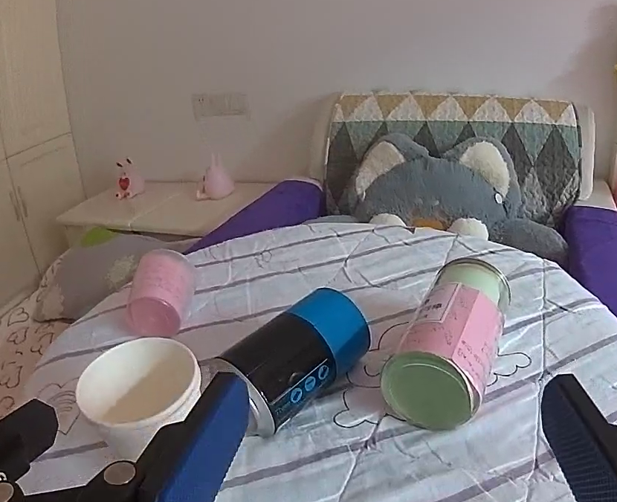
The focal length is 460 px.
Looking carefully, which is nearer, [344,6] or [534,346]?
[534,346]

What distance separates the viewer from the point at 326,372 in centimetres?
31.1

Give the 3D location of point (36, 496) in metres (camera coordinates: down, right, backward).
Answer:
(0.049, -0.059, -0.073)

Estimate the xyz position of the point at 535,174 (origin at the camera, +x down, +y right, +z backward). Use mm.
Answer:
(-187, 533, -986)

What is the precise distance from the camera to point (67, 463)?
27.9 centimetres

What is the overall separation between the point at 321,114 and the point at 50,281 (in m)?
1.090

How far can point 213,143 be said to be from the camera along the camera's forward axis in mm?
1633

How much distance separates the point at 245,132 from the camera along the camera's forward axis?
1554mm

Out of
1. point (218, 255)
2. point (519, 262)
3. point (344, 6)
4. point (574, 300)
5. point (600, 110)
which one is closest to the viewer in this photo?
point (574, 300)

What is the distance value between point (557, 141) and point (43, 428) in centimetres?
113.6

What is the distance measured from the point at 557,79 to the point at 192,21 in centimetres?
121.7

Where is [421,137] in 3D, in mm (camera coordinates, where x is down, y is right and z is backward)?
(-285, 275, -1101)

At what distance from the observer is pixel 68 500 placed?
7.2cm

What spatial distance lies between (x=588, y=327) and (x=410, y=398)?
192 millimetres

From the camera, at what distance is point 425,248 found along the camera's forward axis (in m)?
0.517

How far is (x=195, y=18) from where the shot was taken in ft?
4.760

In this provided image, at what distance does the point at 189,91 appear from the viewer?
158.9 cm

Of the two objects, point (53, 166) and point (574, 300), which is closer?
point (574, 300)

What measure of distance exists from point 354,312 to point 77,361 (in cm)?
27.0

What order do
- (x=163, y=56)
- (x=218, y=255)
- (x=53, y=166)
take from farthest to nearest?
(x=53, y=166) → (x=163, y=56) → (x=218, y=255)

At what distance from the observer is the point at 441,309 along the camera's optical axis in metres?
0.298

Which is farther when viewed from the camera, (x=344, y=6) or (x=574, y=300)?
(x=344, y=6)

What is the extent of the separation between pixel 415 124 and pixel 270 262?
74.8 cm
